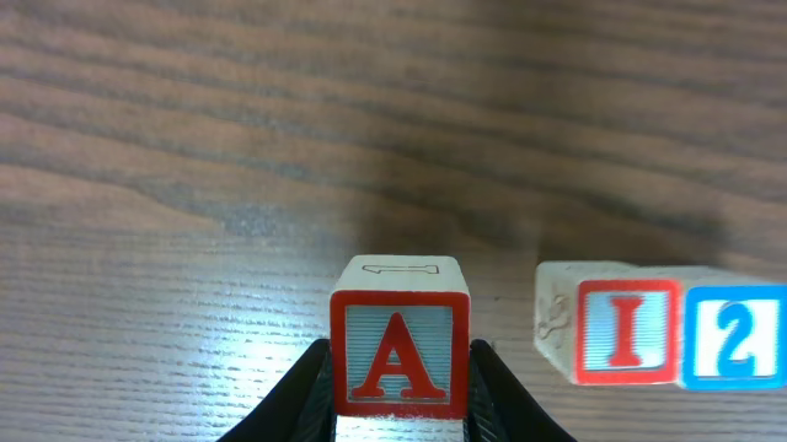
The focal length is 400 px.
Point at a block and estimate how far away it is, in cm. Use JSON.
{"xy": [400, 300], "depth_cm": 8.3}
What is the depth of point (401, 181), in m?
0.135
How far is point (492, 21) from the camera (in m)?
0.133
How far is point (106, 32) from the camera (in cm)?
12.9
